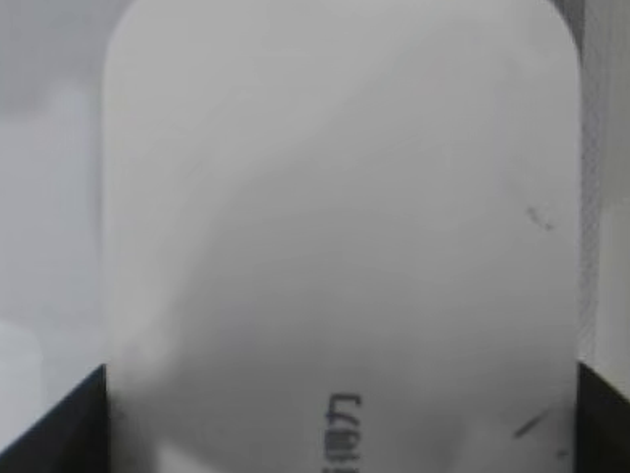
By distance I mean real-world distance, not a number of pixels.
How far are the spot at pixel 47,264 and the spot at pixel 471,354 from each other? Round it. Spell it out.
Nine centimetres.

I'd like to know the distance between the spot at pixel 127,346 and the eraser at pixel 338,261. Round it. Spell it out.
Three centimetres.

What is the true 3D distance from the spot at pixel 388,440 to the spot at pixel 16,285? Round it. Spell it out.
Nine centimetres.

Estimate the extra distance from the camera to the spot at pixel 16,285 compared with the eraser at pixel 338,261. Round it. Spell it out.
Six centimetres.

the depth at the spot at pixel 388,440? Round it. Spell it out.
Ten centimetres.

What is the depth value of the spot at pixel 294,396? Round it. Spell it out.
Ten centimetres.

